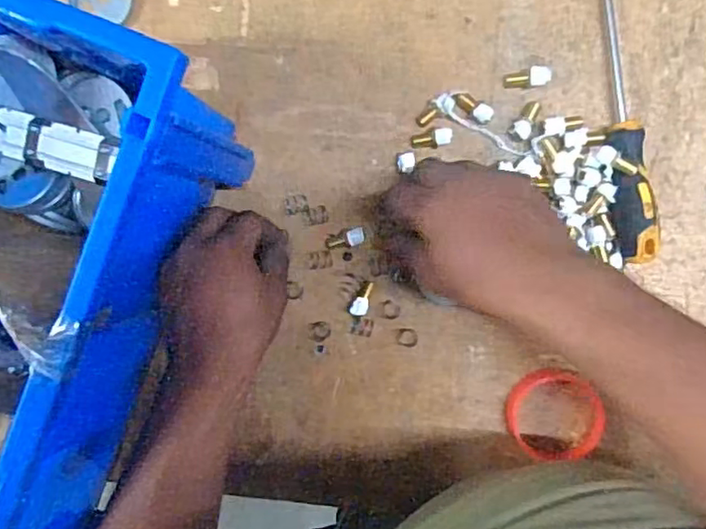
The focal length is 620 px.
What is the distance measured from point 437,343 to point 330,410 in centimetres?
10.1

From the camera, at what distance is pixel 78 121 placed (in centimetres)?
44.0

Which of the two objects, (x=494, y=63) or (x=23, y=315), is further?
(x=494, y=63)

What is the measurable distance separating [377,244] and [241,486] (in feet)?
0.734

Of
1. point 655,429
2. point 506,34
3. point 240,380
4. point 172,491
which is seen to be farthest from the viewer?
point 506,34

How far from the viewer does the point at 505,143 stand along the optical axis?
464 millimetres

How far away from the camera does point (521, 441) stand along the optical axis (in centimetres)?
45.1

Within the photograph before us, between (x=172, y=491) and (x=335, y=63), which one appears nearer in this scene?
(x=172, y=491)

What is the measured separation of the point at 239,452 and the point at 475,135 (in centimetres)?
30.8

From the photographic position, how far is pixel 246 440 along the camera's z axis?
49.3cm

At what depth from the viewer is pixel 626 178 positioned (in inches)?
17.01

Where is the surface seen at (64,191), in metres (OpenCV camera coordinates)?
(-0.207, -0.051, 0.452)

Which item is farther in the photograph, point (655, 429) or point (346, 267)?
point (346, 267)

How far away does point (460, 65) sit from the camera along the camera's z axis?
46.4 cm

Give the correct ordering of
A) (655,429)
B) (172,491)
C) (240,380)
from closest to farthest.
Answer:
(655,429) < (172,491) < (240,380)

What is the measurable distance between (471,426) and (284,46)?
0.324 m

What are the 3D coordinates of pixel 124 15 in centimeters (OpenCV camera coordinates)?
(-17.6, -19.1, 49.4)

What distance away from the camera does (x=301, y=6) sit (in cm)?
47.8

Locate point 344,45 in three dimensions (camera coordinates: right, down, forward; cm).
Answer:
(-0.6, -16.3, 47.4)

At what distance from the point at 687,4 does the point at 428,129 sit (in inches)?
7.75

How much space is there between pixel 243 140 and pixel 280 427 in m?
0.228

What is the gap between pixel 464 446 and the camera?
0.475m

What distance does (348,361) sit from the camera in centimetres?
48.6
